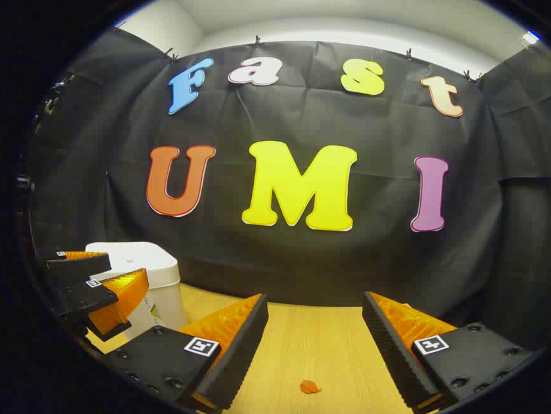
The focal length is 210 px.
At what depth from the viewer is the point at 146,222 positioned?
2.431ft

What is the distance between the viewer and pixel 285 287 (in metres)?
0.662

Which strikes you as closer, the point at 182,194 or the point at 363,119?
the point at 363,119

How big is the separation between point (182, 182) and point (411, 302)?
40.75 inches

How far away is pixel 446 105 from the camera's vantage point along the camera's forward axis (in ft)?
1.711

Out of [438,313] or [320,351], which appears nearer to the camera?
[320,351]

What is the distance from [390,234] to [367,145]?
0.348m

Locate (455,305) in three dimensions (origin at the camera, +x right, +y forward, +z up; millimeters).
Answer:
(750, 505, -509)

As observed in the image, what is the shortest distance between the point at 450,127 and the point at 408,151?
286mm

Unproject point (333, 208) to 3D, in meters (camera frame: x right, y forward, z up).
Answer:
(0.180, 0.608, -0.007)

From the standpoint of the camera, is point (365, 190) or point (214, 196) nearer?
point (365, 190)

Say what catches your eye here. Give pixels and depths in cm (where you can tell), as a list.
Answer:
- crumpled paper (310, 387)
- bin (160, 268): 32.6 cm
- desktop (315, 334): 48.7 cm

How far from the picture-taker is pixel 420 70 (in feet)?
1.799

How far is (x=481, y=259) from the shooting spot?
18.51 inches

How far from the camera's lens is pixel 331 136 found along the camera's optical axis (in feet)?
2.014

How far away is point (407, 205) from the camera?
55.8 centimetres

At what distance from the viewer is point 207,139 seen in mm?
702

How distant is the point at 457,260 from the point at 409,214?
0.331 meters
